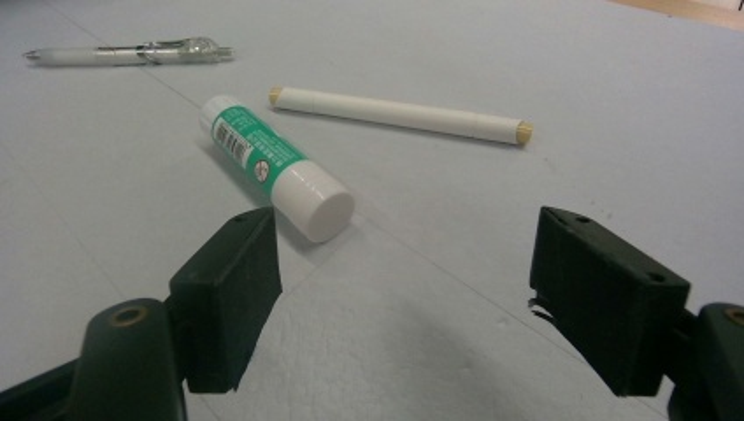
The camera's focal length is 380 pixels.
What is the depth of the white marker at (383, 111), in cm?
20.8
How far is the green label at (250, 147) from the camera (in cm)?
17.7
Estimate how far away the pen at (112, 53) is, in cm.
27.8
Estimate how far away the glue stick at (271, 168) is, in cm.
16.4
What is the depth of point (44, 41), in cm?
29.5
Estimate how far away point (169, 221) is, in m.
0.175
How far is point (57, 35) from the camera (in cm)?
30.0
